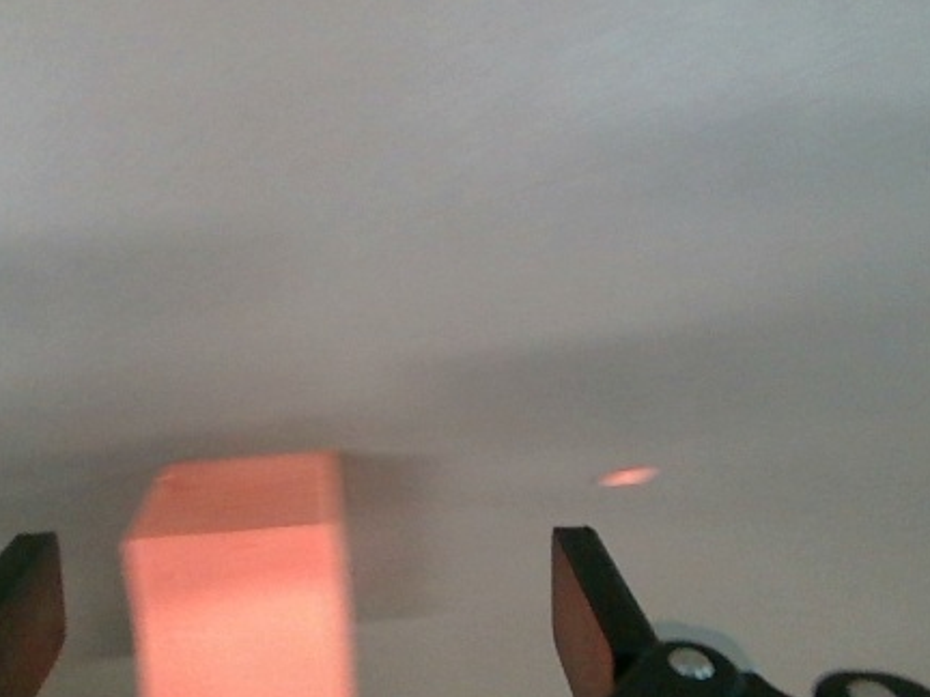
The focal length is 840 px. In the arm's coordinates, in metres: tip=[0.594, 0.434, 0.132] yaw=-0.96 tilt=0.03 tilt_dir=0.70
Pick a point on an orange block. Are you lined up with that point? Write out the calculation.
Orange block: at (235, 545)
Where the gripper would land: (330, 374)
Offset right in the image ≈ -0.027 m
Offset up in the image ≈ -0.036 m
Image right, in the arm's axes = (cos(yaw), sin(yaw)) = (cos(-0.96), sin(-0.96)) = (0.574, -0.819)
Image up, in the arm's axes = (-sin(yaw), cos(yaw)) = (0.819, 0.574)
Move = offset right × image right + offset up × image up = -0.027 × (0.574, -0.819) + (-0.036) × (0.819, 0.574) = (-0.045, 0.001) m
Goal = tip + move = (0.594, 0.434) + (-0.045, 0.001) = (0.549, 0.435) m
Distance to move = √((-0.045)² + 0.001²) = 0.045 m
Lined up (within 0.02 m)? 0.045 ≥ 0.02, so no
